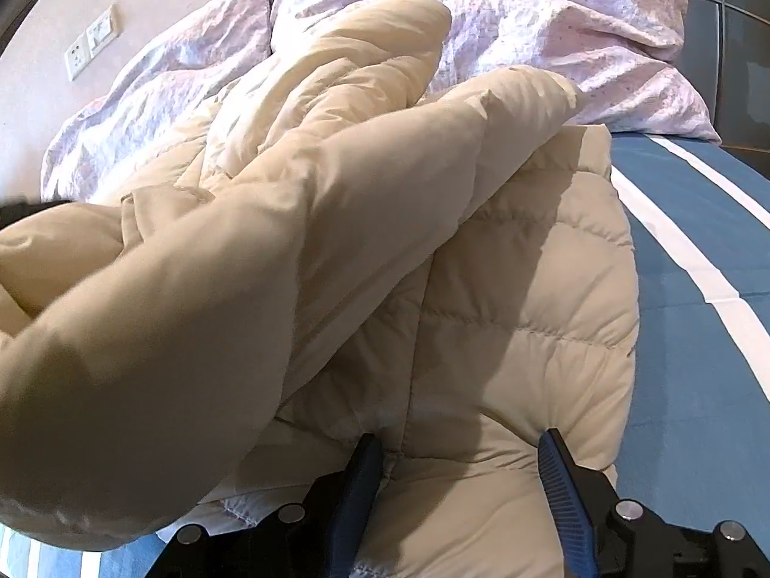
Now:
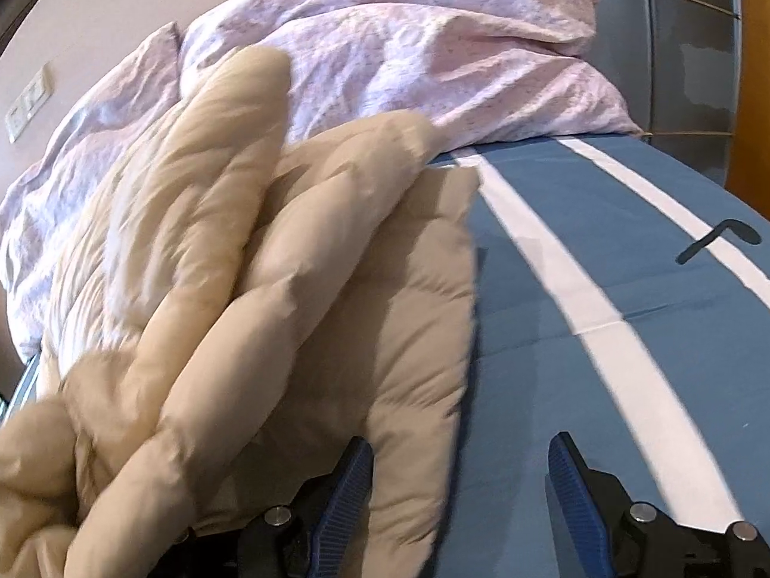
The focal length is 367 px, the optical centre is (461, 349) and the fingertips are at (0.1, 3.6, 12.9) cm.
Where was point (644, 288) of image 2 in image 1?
[750, 276]
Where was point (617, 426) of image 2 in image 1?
[753, 388]
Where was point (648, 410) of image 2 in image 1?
out of view
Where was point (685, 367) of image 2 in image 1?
out of view
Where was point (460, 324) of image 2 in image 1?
[631, 271]
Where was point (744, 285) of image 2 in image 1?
out of view
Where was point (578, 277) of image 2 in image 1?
[699, 258]
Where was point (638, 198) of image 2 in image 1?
[731, 199]
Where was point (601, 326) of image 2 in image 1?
[725, 300]
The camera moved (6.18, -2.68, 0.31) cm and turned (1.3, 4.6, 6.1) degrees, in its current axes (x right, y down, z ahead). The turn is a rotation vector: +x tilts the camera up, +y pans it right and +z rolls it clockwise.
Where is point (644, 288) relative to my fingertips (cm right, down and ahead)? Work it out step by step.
Same point in image 1: (750, 276)
Lens distortion: too large to triangulate
Depth by eye ≈ 19.4 cm
Right of the camera ≈ 10.7 cm
Down from the camera ≈ -3.6 cm
From the fingertips = (right, down, depth) - fingertips = (10.7, -3.6, 19.4) - (0.1, 3.6, 12.9) = (10.6, -7.2, 6.5) cm
Between the fingers? no
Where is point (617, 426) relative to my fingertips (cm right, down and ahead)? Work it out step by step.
Same point in image 1: (753, 388)
Lens distortion: too large to triangulate
Depth by eye ≈ 14.1 cm
Right of the camera ≈ 6.5 cm
Down from the camera ≈ 3.2 cm
From the fingertips = (right, down, depth) - fingertips = (6.5, 3.2, 14.1) - (0.1, 3.6, 12.9) = (6.4, -0.4, 1.2) cm
Between the fingers? no
